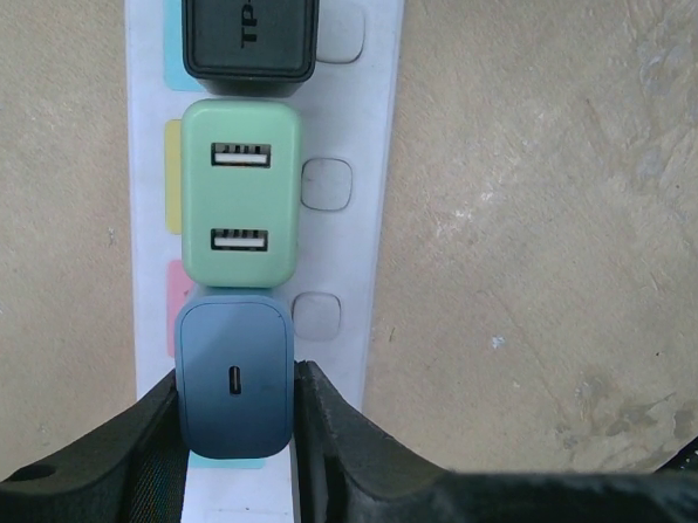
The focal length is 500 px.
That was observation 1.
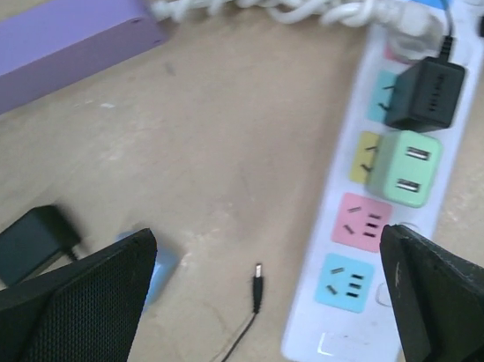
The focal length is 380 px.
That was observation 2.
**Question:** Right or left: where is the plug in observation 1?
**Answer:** Left

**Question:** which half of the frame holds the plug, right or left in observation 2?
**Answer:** Right

